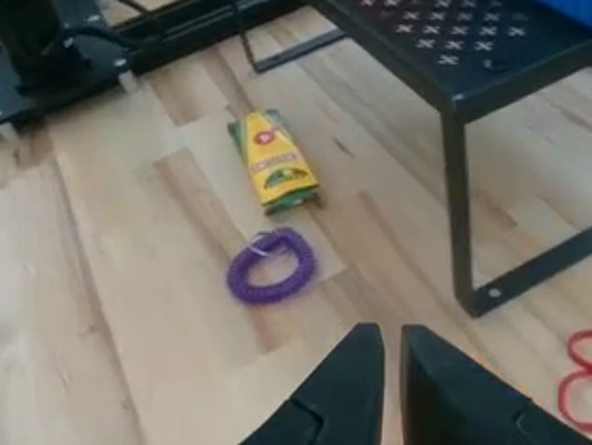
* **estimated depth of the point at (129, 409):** 315 millimetres
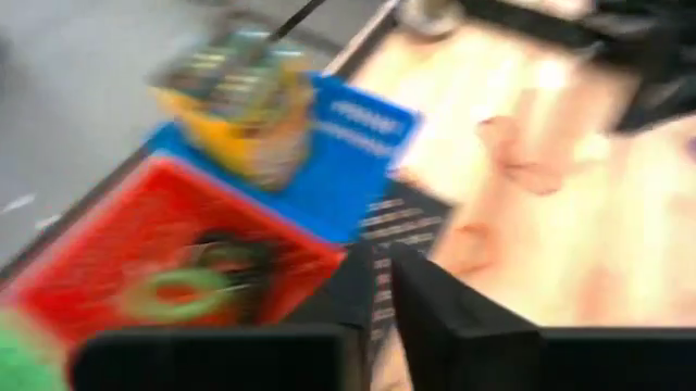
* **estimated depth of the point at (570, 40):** 580 millimetres
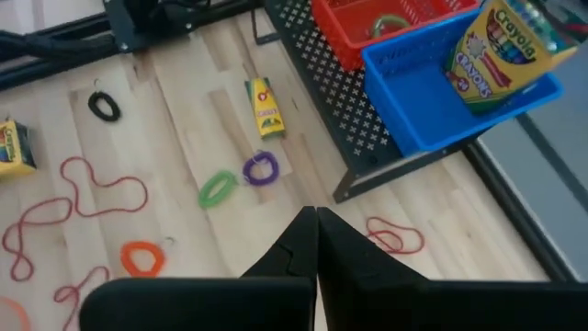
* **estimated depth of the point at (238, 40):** 509 millimetres
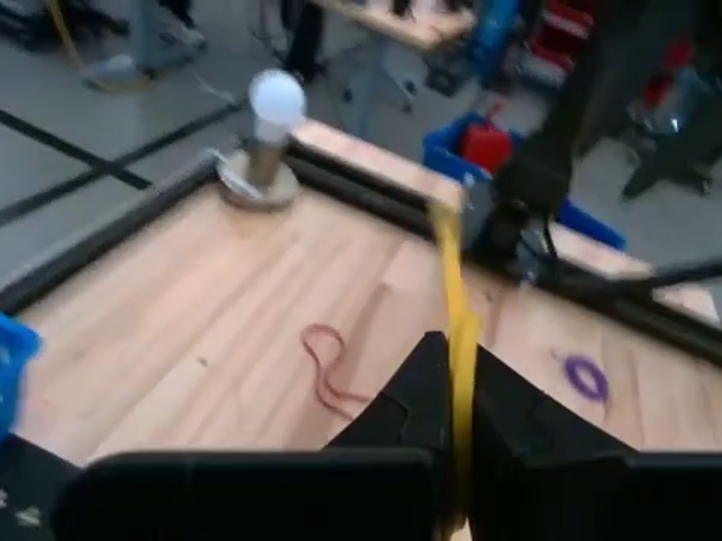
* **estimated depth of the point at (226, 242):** 557 millimetres
